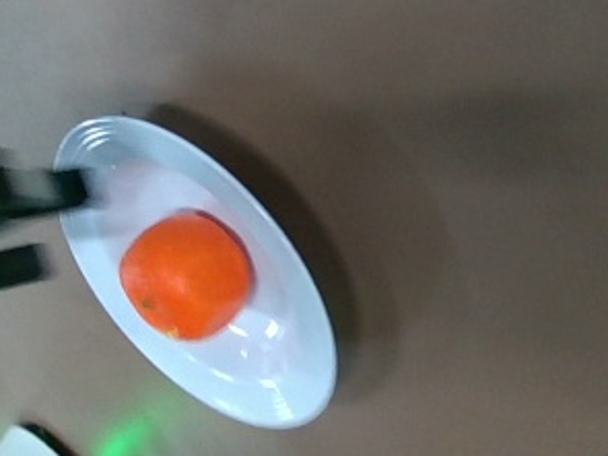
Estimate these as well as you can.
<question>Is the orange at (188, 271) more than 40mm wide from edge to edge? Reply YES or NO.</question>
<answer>YES.</answer>
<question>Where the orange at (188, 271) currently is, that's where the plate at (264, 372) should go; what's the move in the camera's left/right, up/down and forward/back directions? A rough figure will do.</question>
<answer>31mm left, 73mm up, 70mm back.</answer>
